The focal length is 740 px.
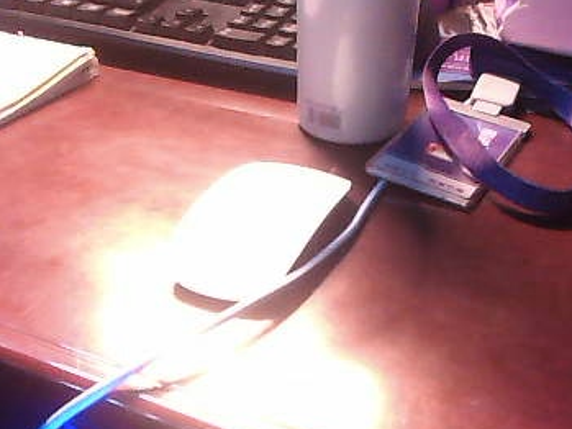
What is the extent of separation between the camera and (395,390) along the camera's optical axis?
266mm

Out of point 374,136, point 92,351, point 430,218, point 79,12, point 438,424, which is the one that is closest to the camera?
point 438,424

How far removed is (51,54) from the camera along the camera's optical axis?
51.2 cm

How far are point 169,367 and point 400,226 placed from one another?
0.455 ft

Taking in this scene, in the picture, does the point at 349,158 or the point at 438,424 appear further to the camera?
the point at 349,158

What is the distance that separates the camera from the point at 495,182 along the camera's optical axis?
373 millimetres

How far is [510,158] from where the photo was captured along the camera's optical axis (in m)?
0.42

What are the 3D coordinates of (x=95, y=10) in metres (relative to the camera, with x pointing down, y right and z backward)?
(-0.144, -0.135, -0.549)

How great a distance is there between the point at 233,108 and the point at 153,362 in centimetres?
23.1

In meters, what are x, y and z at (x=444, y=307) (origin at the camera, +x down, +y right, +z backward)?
(0.039, 0.066, -0.307)

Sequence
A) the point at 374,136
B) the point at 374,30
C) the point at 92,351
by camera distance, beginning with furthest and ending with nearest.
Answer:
the point at 374,136 > the point at 374,30 > the point at 92,351

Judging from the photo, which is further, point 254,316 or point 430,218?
point 430,218

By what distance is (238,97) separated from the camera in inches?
19.20

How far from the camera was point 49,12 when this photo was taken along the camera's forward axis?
553mm

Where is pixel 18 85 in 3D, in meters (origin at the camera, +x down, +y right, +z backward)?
(-0.079, -0.165, -0.476)

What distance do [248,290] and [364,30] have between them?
0.17 metres

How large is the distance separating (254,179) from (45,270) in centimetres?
10.8

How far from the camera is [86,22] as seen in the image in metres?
0.54

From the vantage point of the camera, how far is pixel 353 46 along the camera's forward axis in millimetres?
402

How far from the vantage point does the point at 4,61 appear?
506 mm

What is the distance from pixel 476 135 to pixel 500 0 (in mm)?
123

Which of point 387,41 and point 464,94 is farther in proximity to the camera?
point 464,94

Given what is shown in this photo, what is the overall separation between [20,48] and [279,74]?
18.1 centimetres
